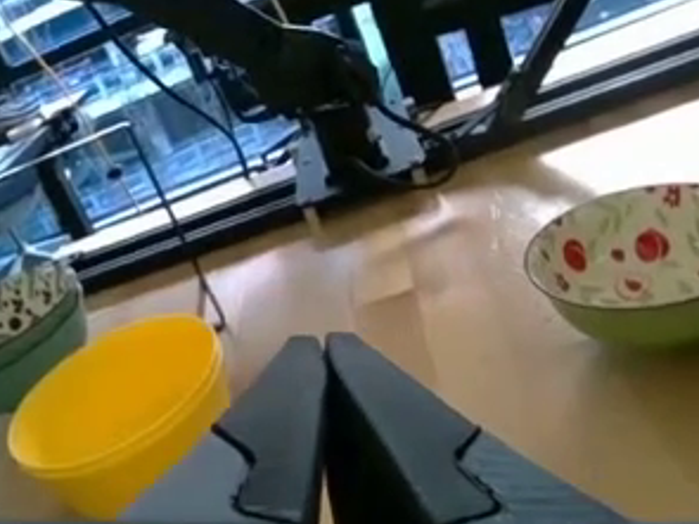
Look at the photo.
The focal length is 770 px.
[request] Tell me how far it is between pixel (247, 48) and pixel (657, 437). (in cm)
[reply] Around 42.6 centimeters, point to point.
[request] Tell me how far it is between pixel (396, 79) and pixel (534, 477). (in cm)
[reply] Around 109.6 centimeters, point to point.
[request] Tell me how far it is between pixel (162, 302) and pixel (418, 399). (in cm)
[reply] Around 63.1 centimeters, point to point.
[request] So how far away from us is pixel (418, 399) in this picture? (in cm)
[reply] 8.3 centimeters from the camera.
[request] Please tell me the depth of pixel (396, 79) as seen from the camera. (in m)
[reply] Roughly 1.126 meters.
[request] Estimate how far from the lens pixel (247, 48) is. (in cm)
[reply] I'd say 62.7 centimeters.
